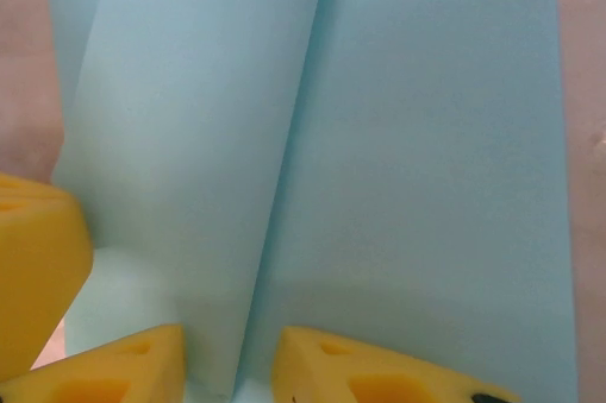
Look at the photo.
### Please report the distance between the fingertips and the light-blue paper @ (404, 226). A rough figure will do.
0.04 m

